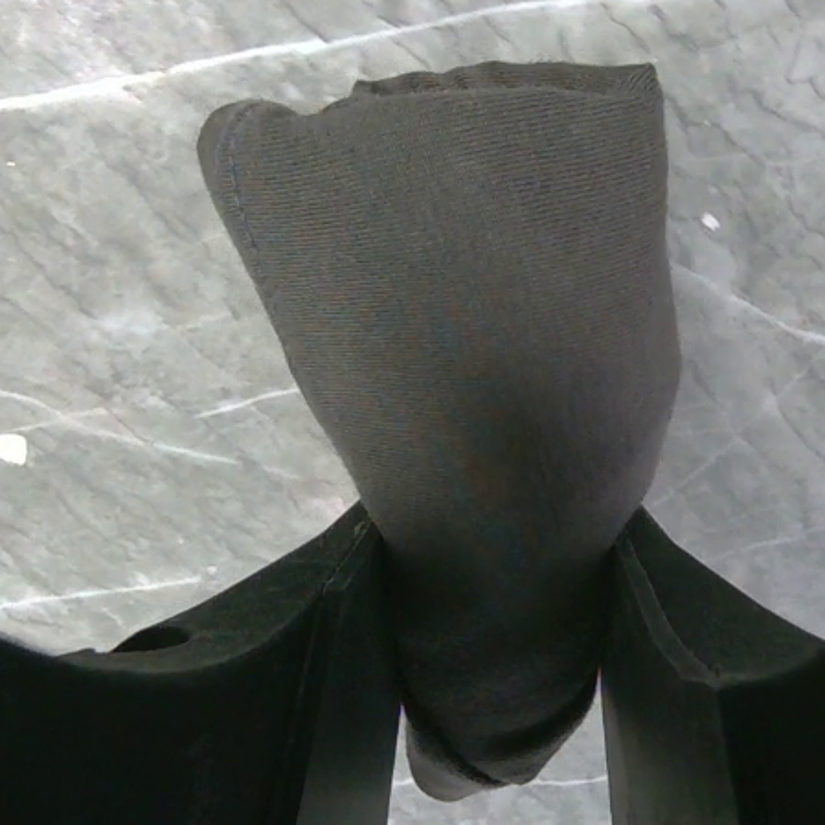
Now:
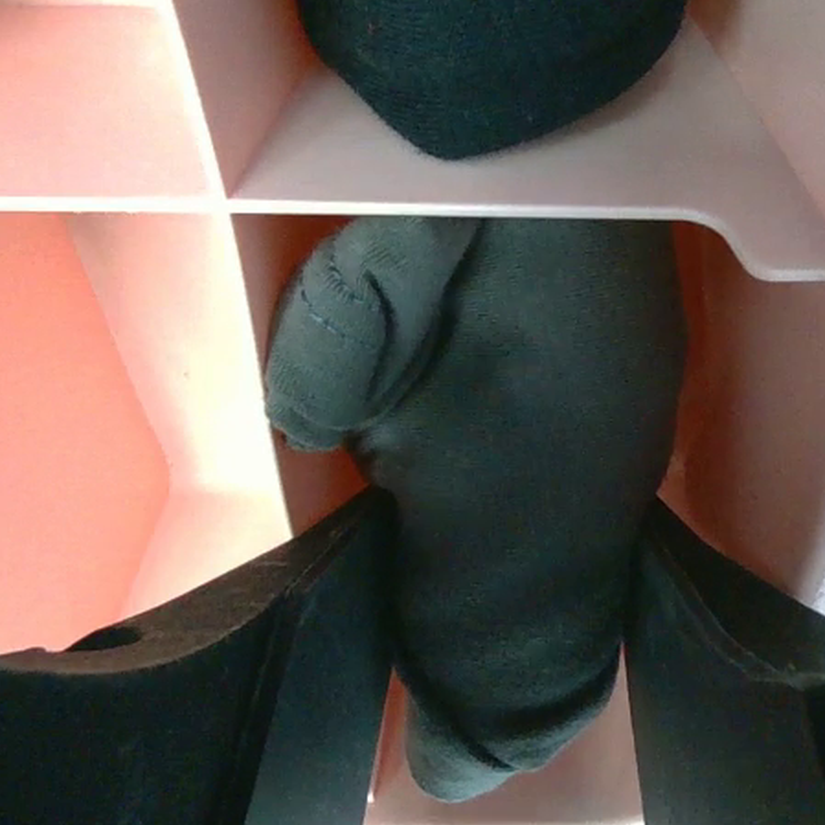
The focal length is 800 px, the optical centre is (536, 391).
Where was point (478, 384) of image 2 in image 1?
moved
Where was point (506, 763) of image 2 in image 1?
moved
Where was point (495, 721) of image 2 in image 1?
moved
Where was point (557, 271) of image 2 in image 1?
moved
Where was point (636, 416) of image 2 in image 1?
moved
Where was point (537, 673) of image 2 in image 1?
moved
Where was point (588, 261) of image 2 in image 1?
moved
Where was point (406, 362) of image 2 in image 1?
moved
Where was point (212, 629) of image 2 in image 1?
on the gripper
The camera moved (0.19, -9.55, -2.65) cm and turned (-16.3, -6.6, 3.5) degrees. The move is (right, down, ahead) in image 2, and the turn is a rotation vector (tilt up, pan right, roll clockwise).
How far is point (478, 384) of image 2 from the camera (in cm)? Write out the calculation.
In image 1: it moved, so can't triangulate
Estimated depth ≈ 10.1 cm
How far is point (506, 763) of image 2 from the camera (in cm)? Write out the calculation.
In image 1: it moved, so can't triangulate
Estimated depth ≈ 12.8 cm
